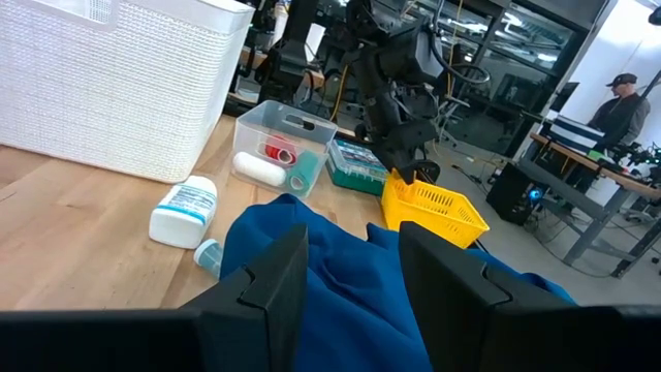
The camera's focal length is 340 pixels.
[request] Depth-wise, which is further back, the spot at pixel column 593, row 119 or the spot at pixel column 391, row 30? Answer in a sentence.
[reply] The spot at pixel column 593, row 119 is further away.
[request] How far off is the spot at pixel column 175, row 133 from the spot at pixel column 593, row 119? [centimeters] Answer in a sentence.
[reply] It's about 400cm.
[request] What's the depth to the spot at pixel column 181, row 197? [centimeters] Answer in a sentence.
[reply] It's about 33cm away.
